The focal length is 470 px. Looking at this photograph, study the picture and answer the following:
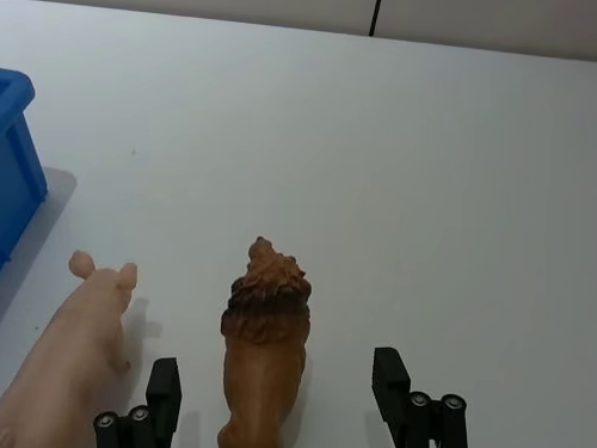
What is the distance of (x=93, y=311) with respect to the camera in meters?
0.181

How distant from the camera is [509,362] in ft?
0.770

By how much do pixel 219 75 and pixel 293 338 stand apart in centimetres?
29.0

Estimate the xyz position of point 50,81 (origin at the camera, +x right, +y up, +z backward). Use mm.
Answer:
(-198, 114, -365)

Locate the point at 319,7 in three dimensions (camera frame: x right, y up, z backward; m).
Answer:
(0.019, 0.207, -0.463)

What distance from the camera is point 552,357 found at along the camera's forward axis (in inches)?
9.42

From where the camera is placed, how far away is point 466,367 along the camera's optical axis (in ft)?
0.757

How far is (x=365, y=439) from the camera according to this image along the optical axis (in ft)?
0.660

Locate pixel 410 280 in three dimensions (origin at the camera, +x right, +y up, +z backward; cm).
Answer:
(6.2, -3.1, -26.6)

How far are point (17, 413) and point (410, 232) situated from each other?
0.226 metres

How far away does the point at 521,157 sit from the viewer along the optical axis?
360 millimetres

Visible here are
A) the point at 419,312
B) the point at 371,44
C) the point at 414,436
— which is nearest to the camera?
the point at 414,436

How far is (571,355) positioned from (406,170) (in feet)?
0.499

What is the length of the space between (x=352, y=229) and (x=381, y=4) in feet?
0.898

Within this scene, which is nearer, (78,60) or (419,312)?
(419,312)

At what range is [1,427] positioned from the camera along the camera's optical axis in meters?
0.140

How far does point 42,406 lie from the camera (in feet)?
0.474

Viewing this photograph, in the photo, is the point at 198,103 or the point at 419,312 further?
the point at 198,103

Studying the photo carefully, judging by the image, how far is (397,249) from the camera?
28.2 cm

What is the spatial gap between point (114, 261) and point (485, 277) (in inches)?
8.22

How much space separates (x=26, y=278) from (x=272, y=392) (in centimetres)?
16.0

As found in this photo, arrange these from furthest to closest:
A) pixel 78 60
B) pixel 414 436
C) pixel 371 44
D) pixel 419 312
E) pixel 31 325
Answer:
pixel 371 44 > pixel 78 60 > pixel 419 312 > pixel 31 325 > pixel 414 436

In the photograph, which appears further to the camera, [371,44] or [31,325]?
[371,44]
